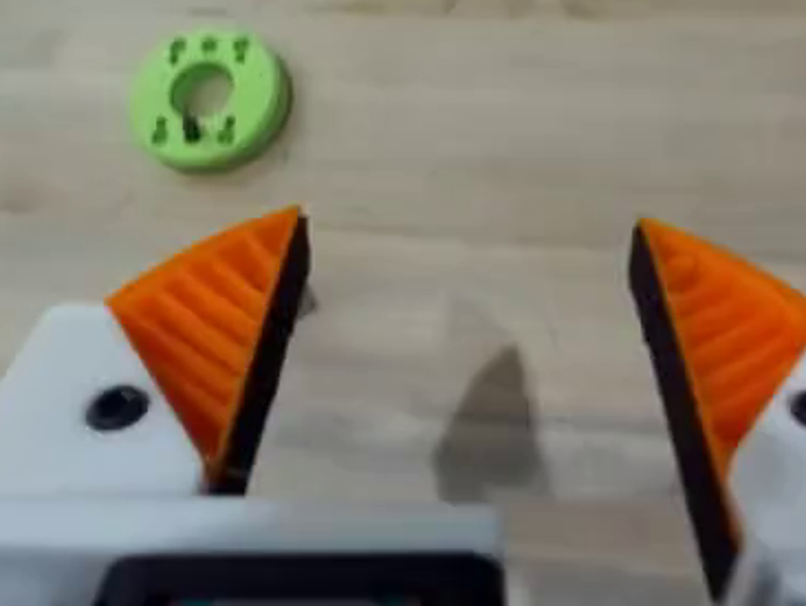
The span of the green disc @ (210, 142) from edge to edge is 9.0 centimetres.
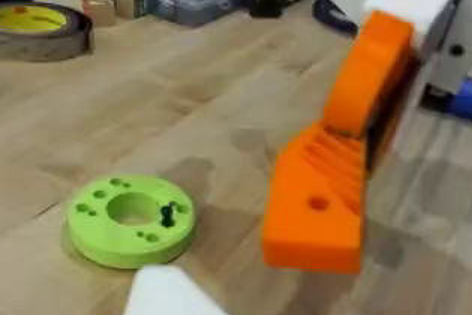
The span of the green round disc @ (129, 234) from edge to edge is 8.5 centimetres.
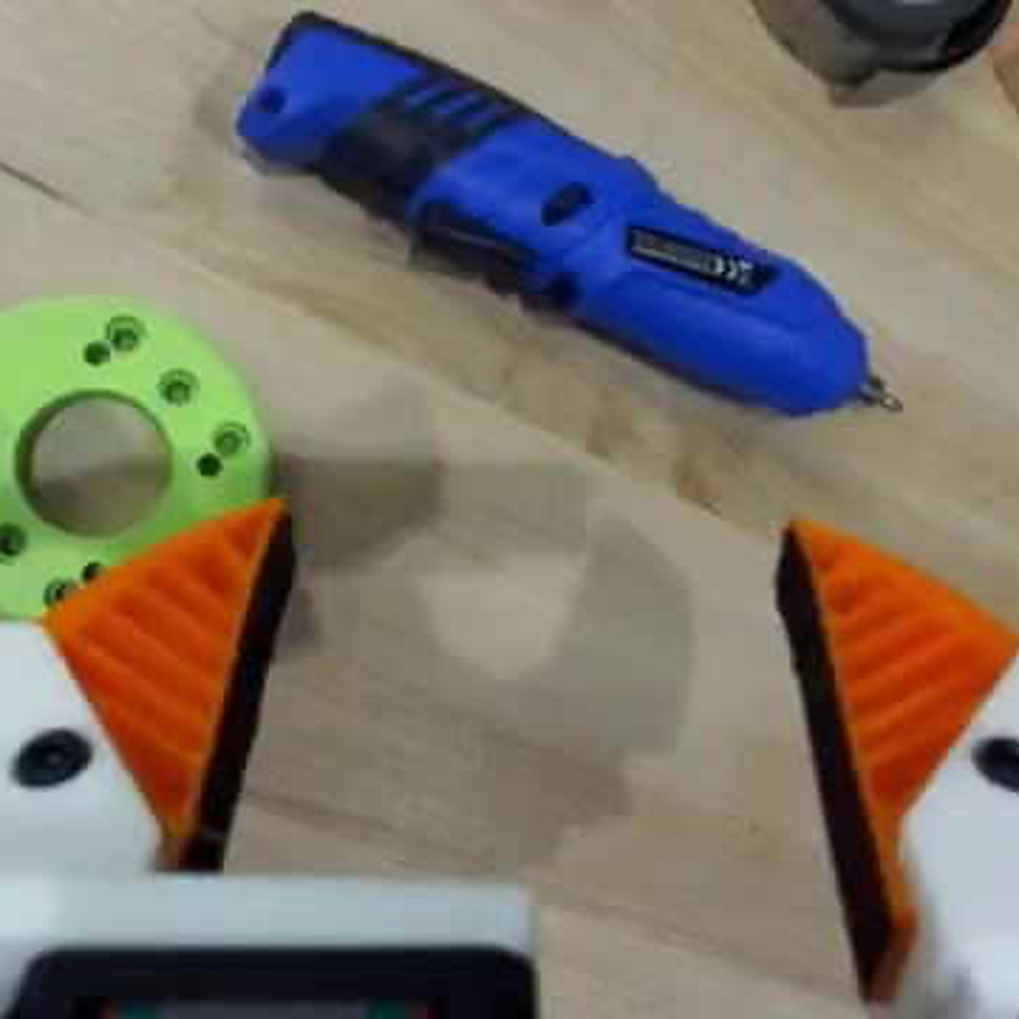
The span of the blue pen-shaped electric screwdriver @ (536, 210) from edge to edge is 4.7 centimetres.
